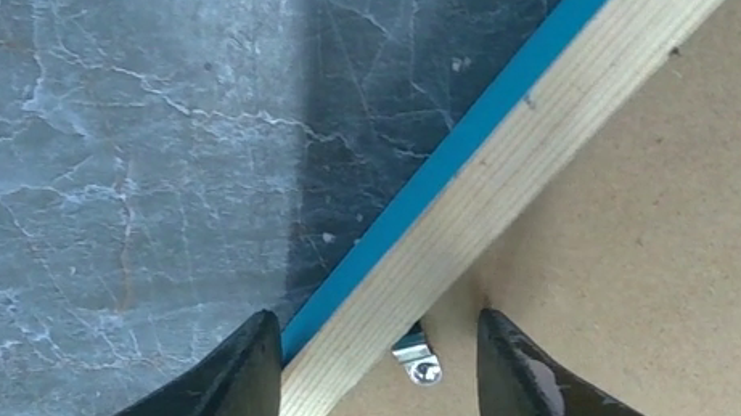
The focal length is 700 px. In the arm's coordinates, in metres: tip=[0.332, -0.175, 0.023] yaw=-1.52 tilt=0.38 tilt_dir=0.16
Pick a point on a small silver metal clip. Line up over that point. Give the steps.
Small silver metal clip: at (420, 365)
Where the gripper would land: (378, 328)
Error right in the picture ≈ 0.009 m
Error up in the picture ≈ -0.014 m
Picture right, in the arm's axes = (cos(yaw), sin(yaw)) = (cos(-1.52), sin(-1.52)) = (0.051, -0.999)
Picture up, in the arm's axes = (-sin(yaw), cos(yaw)) = (0.999, 0.051)
Move = error right · picture right + error up · picture up = 0.009 · (0.051, -0.999) + (-0.014) · (0.999, 0.051) = (-0.014, -0.010) m
Target = tip + move = (0.332, -0.175) + (-0.014, -0.010) = (0.318, -0.185) m
Distance to move = √((-0.014)² + (-0.010)²) = 0.017 m
Already lined up (within 0.02 m)? 0.017 < 0.02, so yes
